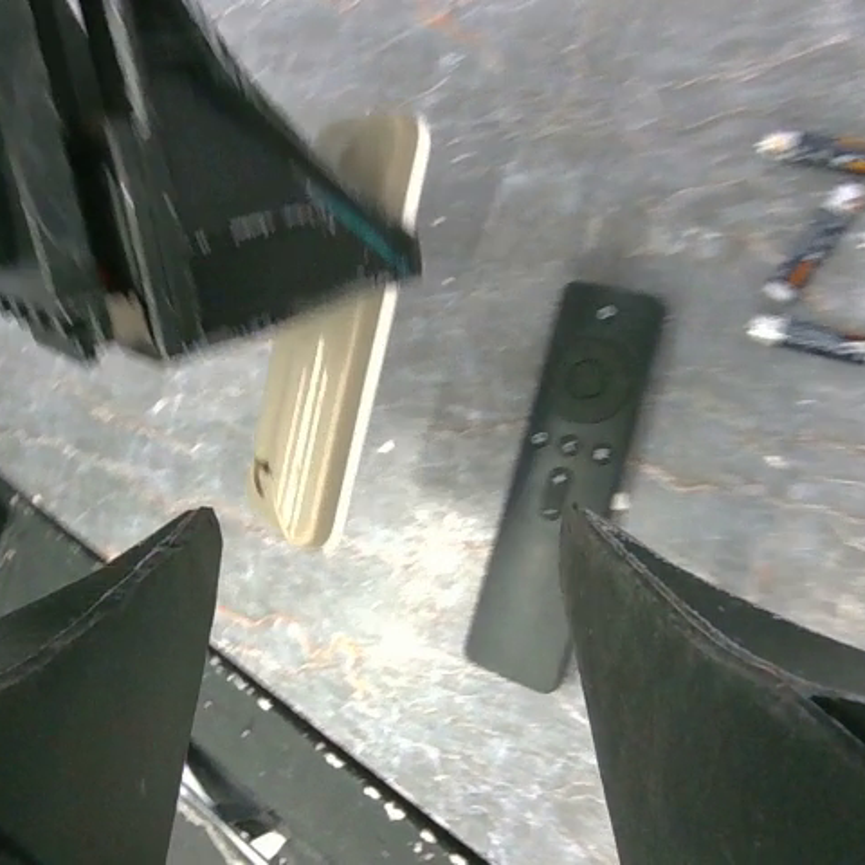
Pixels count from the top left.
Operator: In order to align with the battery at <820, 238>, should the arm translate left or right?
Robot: Right
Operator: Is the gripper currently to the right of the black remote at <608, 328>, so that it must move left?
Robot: No
